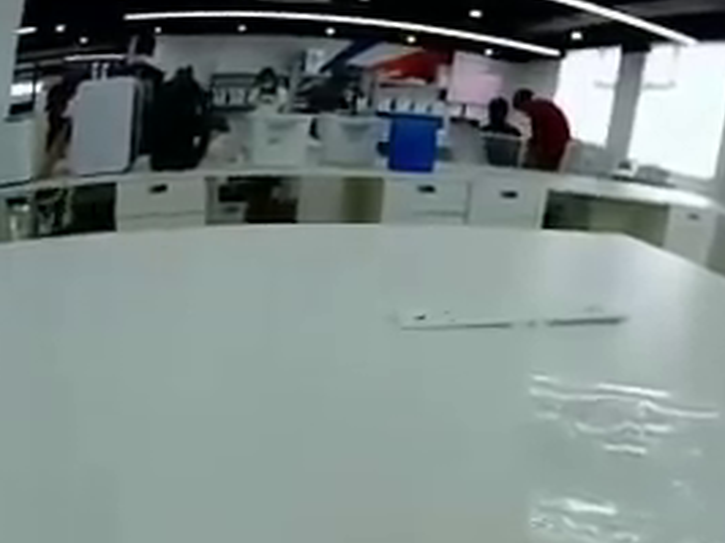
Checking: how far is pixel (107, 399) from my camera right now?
I'd say 442 millimeters.
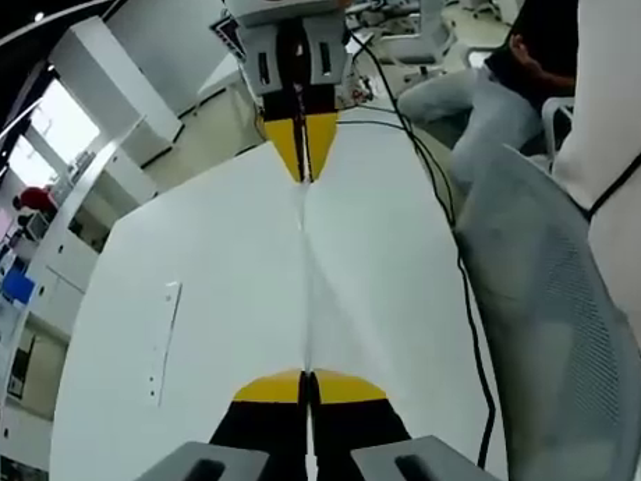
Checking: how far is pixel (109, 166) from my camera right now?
I'd say 2395 millimeters.
